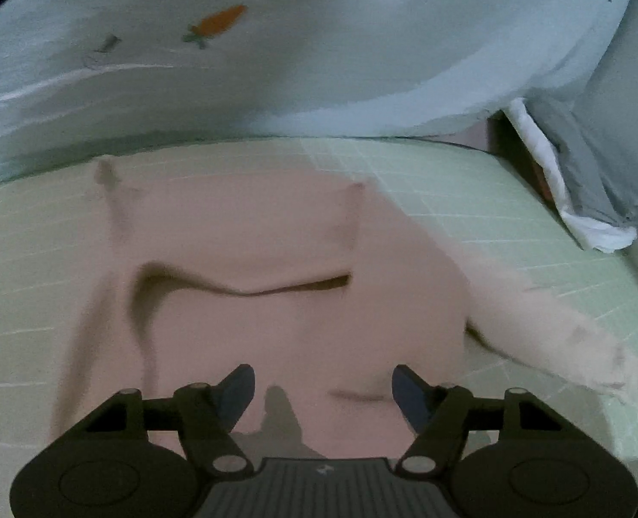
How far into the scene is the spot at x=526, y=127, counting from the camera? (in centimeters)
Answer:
47.0 centimeters.
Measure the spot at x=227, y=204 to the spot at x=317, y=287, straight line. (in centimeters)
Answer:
13.8 centimeters.
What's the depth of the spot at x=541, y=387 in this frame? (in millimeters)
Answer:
209 millimeters.
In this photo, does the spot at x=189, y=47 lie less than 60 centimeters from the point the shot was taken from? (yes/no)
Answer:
Yes.
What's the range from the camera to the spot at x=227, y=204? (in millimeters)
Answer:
316 millimeters.
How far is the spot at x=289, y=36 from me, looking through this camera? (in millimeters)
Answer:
304 millimeters.
